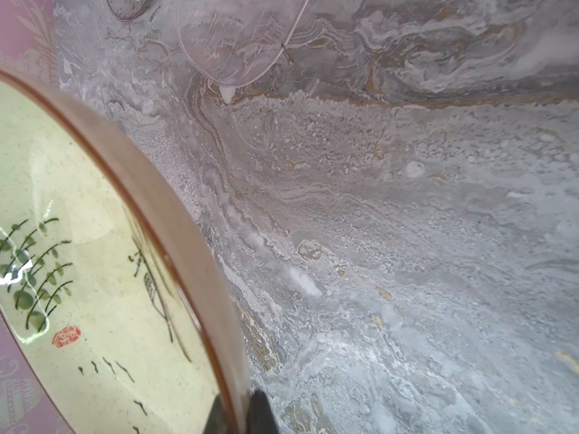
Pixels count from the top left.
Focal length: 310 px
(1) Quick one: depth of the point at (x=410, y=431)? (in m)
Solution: 0.232 m
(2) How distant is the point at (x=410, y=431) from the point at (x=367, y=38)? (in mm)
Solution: 258 mm
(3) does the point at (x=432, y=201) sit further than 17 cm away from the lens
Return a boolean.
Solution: true
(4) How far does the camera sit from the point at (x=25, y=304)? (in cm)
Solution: 15.1 cm
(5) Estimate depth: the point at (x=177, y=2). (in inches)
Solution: 12.6 in
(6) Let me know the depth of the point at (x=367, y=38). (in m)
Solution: 0.230 m
